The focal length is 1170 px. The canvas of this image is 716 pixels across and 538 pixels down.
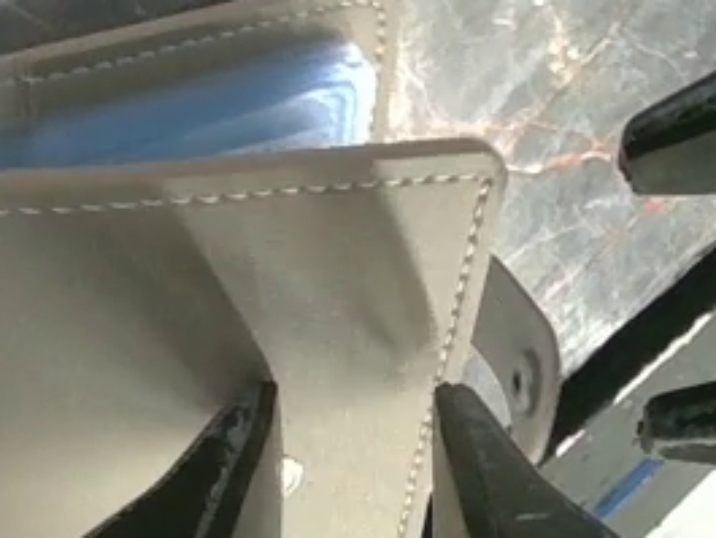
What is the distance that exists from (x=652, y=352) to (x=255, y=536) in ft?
0.820

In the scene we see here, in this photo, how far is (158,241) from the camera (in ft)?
0.426

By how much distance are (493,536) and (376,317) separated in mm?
54

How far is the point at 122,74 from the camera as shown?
148 mm

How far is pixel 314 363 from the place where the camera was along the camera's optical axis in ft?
0.486

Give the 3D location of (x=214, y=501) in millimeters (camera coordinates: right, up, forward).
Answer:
(-13, -20, 103)

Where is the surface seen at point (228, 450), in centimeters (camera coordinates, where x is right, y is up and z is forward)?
(-1.3, -1.8, 11.7)

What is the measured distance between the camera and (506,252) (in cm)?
24.7

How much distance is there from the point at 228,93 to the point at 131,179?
40 millimetres

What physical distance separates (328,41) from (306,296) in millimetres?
46

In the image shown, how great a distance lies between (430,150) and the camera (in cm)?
13.3

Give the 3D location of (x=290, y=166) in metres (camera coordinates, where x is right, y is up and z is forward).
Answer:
(-0.007, 0.011, 0.128)

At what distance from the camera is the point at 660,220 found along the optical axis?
28.8 cm

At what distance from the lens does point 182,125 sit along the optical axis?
6.26 inches

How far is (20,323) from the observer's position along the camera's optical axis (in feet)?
0.441

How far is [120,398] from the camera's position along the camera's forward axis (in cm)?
14.4

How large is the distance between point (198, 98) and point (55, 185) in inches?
1.55

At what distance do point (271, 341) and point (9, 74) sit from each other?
0.044 m
